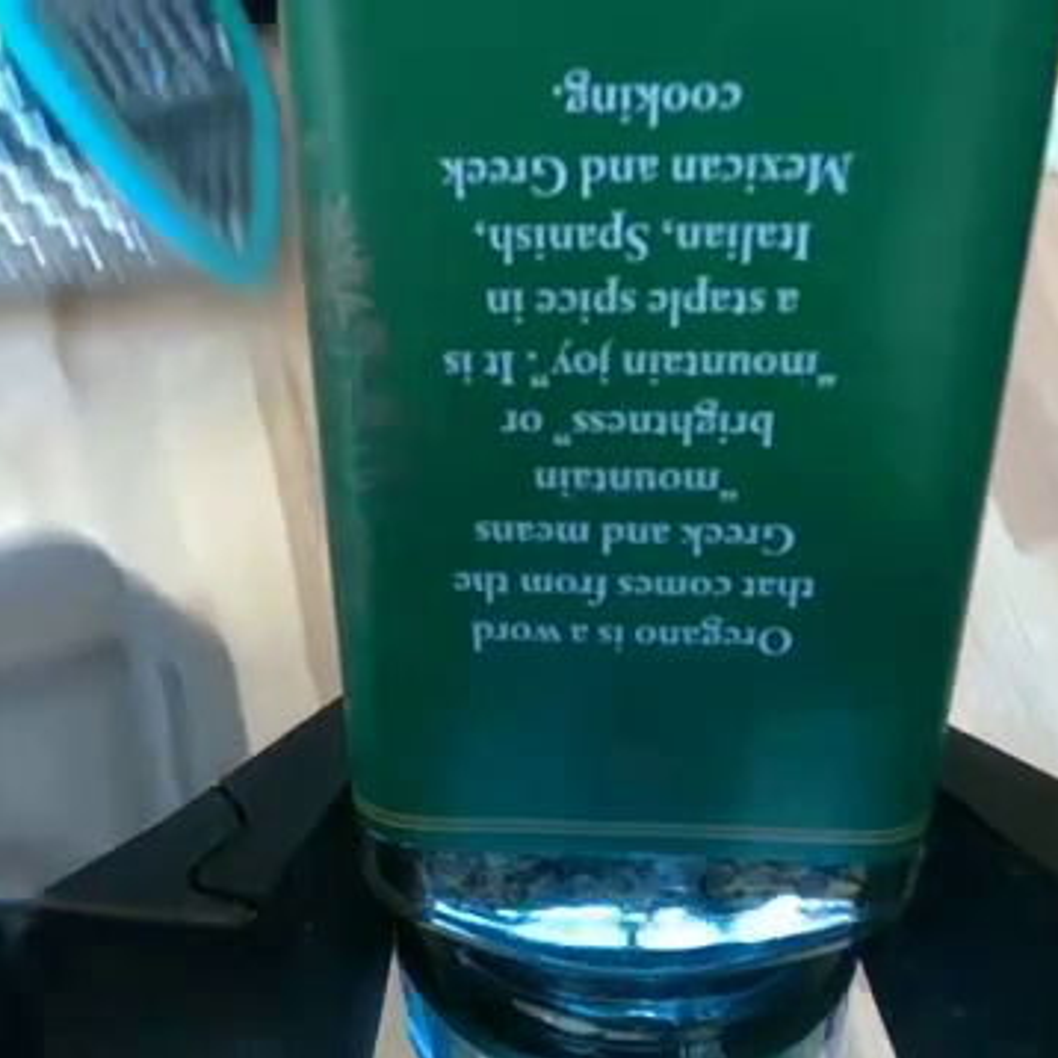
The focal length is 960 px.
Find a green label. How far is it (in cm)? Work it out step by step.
Pixel: (651, 444)
Edges: (323, 429), (991, 429)
Size in the image = 991 - 323 = 668 px
Actual size ≈ 4.2 cm
Depth = focal length · actual size / size in the image = 960 · 4.2 / 668 = 6.0 cm
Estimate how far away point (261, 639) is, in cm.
33.2
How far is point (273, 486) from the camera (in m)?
0.345
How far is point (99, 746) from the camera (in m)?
0.330
